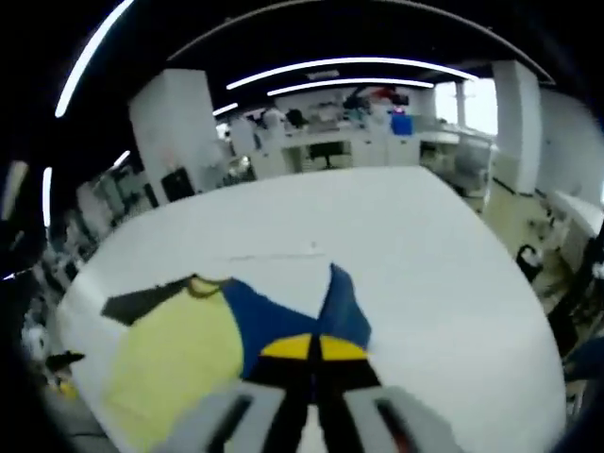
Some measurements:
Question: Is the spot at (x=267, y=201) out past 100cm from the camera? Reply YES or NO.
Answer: NO

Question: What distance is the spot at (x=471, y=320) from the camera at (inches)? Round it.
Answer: 9in

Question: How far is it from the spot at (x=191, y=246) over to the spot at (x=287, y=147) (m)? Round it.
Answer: 2.14m

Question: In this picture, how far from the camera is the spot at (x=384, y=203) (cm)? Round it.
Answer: 57cm

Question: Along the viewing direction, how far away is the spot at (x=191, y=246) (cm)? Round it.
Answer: 56cm

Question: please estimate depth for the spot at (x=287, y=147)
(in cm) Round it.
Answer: 231cm

